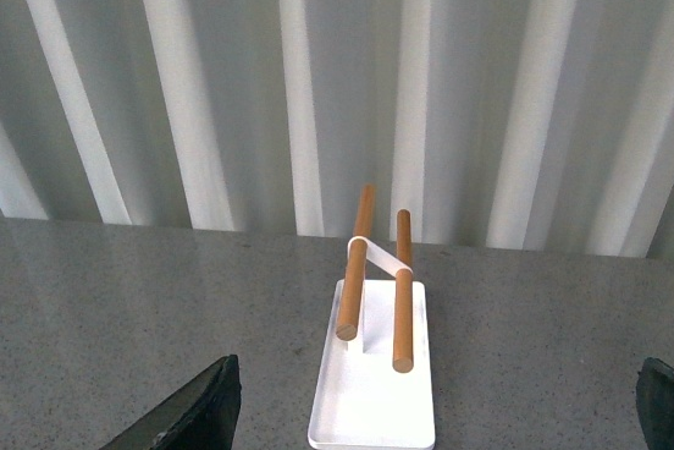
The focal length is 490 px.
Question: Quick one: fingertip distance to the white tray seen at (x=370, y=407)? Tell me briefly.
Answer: Roughly 35.7 centimetres.

